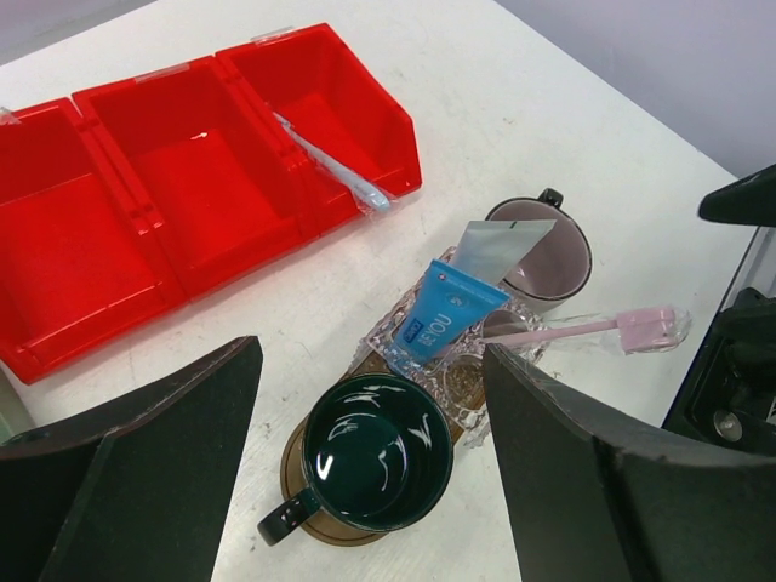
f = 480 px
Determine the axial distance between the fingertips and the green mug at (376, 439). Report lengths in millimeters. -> Close to 55mm.
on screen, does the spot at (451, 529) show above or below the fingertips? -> The spot at (451, 529) appears below the fingertips in the shot.
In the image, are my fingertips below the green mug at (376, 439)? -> No.
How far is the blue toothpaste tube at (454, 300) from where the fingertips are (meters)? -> It's 0.128m.
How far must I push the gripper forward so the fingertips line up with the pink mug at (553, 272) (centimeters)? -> 18.8cm along the approach axis.
